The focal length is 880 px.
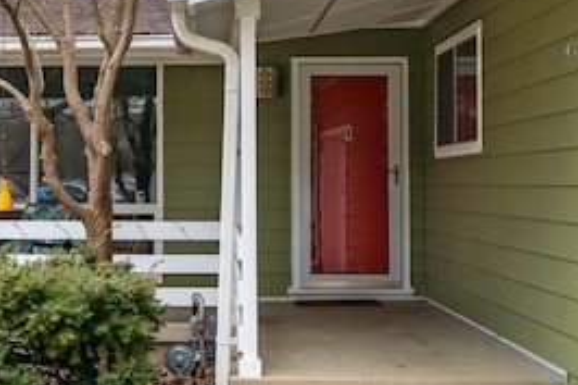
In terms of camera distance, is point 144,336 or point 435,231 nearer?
point 144,336

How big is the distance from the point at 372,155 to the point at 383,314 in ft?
4.73

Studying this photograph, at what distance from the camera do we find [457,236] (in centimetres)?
650

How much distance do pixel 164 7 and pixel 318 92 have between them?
1460 mm

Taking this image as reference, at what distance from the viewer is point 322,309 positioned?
684cm

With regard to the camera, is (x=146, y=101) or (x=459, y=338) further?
(x=146, y=101)

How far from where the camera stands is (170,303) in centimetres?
587

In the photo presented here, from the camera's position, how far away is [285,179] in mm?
7404

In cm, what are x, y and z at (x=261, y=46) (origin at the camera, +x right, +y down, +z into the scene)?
(-23, -120, 725)

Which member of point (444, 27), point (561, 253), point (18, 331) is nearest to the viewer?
point (18, 331)

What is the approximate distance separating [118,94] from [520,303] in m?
3.56

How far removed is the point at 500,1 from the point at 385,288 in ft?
9.29

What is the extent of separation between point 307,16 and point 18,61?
2.13 meters

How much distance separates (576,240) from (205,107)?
3574 millimetres

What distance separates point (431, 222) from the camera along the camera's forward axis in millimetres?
7219

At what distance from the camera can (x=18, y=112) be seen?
7077 millimetres

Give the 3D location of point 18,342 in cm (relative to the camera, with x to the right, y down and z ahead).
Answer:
(-118, 65, 376)

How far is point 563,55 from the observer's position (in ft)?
15.0

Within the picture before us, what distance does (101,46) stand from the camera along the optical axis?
236 inches

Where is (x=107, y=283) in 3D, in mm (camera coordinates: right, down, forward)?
(-814, 409, 3910)

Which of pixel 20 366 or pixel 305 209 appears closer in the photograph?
pixel 20 366

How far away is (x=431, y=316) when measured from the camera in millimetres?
6566

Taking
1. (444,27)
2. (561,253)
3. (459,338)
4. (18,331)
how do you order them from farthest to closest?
(444,27) → (459,338) → (561,253) → (18,331)
